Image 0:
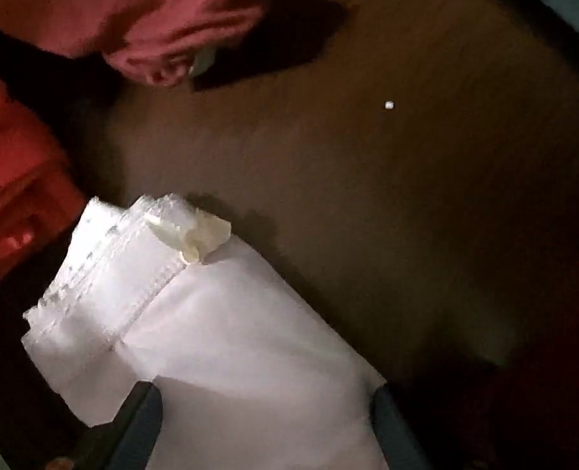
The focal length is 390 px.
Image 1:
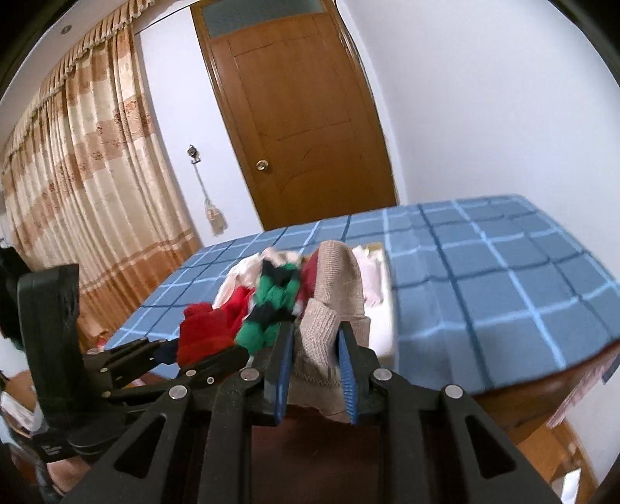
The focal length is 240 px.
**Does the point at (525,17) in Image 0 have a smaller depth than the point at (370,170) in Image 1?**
Yes.

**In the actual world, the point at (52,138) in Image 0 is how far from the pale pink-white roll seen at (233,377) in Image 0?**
12.0 centimetres.

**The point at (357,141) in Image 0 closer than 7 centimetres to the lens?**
No.

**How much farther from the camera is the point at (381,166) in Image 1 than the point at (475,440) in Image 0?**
124.3 centimetres.

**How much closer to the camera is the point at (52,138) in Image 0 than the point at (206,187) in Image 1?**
117.0 centimetres.

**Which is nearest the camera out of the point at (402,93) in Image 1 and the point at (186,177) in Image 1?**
The point at (402,93) in Image 1.

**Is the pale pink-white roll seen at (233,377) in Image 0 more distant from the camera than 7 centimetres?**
Yes.

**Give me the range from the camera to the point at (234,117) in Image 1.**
114.1 centimetres.

